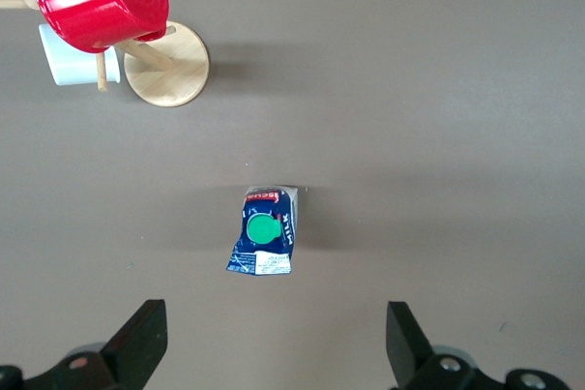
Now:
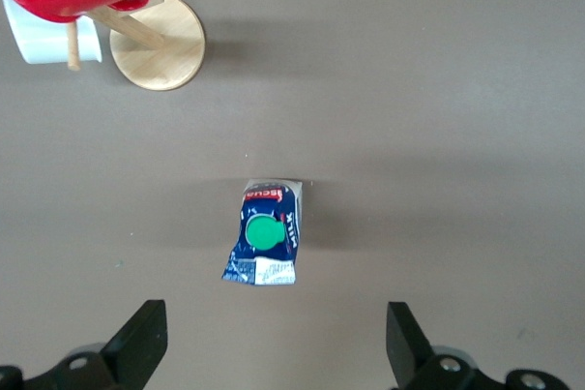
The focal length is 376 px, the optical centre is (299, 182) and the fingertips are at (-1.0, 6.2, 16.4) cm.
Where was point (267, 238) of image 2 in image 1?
[265, 234]
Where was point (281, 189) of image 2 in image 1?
[278, 192]
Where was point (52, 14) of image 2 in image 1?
[87, 46]
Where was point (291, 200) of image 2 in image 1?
[287, 202]
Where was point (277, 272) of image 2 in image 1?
[274, 264]
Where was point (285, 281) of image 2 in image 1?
[282, 271]
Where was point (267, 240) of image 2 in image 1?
[265, 235]
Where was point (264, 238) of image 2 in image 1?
[263, 234]
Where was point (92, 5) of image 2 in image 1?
[120, 39]
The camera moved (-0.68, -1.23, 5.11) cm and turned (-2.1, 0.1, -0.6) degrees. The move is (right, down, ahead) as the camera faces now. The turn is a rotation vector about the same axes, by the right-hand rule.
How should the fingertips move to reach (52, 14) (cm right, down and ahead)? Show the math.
Same point in image 1: (87, 46)
Lens distortion: small
With the camera's turn undone = (87, 46) rotated by (2.1, -0.1, 0.6) degrees = (85, 28)
Parallax in x = 85 − 52 = 33 px
Pixels from centre = 85 − 299 = -214 px
Depth = (focal length × move right − pixels from centre × move ahead) / parallax = (376 × (-0.68) − (-214) × 5.11) / 33 = (-255.68 − (-1093.54)) / 33 = 837.86 / 33 = 25.4 cm
Right of the camera ≈ -16.9 cm
Down from the camera ≈ -11.5 cm
From the fingertips = (right, down, depth) − fingertips = (-16.9, -11.5, 25.4) − (-1.0, 6.2, 16.4) = (-15.9, -17.7, 9.0) cm
Between the fingers? no
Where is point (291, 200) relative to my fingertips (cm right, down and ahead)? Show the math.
Same point in image 1: (287, 202)
Lens distortion: small
With the camera's turn undone = (287, 202) rotated by (2.1, -0.1, 0.6) degrees = (286, 188)
Parallax in y = 188 − 200 = -12 px
Pixels from centre = 188 − 182 = 6 px
Depth = (focal length × move down − pixels from centre × move ahead) / parallax = (376 × (-1.23) − 6 × 5.11) / (-12) = (-462.48 − 30.66) / (-12) = -493.14 / (-12) = 41.1 cm
Right of the camera = (x − centre x) × depth / focal length = (291 − 299) × 41.1 / 376 = -0.9 cm
Down from the camera = (y − centre y) × depth / focal length = (200 − 182) × 41.1 / 376 = 2.0 cm
From the fingertips = (right, down, depth) − fingertips = (-0.9, 2.0, 41.1) − (-1.0, 6.2, 16.4) = (0.1, -4.2, 24.7) cm
Between the fingers? no
